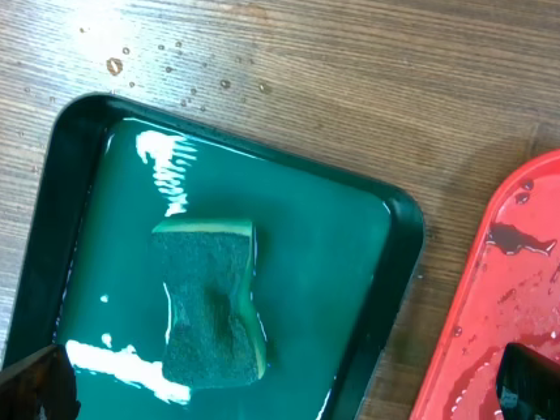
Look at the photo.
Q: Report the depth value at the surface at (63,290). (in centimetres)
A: About 25.6 cm.
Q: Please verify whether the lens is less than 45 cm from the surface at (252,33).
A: yes
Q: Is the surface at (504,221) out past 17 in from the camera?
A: no
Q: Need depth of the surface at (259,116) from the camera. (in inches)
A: The surface at (259,116) sits about 9.4 in away.
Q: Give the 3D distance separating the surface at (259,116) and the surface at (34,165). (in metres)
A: 0.135 m
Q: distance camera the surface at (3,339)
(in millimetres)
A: I'd say 266 mm.
